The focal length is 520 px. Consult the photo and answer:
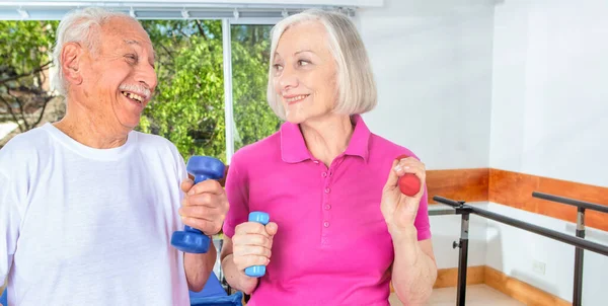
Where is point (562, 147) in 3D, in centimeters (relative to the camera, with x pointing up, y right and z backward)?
(4, 180, -364)

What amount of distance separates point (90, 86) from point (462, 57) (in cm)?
358

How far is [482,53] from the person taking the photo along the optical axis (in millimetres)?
4242

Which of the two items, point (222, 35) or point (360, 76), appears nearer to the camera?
point (360, 76)

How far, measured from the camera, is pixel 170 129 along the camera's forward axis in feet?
12.9

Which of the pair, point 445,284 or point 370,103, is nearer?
point 370,103

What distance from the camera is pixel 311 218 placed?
1.28m

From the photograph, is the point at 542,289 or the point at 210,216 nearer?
the point at 210,216

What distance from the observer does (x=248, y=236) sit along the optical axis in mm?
1142

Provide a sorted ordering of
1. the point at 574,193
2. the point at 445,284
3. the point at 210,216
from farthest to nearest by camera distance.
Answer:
the point at 445,284 > the point at 574,193 > the point at 210,216

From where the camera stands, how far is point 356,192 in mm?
1328

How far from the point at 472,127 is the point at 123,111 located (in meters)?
3.65

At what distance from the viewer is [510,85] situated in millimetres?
4148

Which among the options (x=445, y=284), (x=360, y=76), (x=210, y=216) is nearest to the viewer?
(x=210, y=216)

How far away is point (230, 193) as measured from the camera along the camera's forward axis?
1.35 metres

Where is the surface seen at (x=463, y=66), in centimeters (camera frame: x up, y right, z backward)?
(69, 127, -419)

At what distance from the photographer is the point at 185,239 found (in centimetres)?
105

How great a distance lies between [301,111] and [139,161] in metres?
0.40

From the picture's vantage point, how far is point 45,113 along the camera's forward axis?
3.80m

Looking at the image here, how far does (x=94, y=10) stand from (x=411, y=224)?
841 mm

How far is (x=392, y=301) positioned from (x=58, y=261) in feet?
5.80

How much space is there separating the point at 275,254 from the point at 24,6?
289 centimetres

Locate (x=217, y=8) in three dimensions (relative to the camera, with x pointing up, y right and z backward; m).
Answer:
(1.01, -0.61, -3.67)
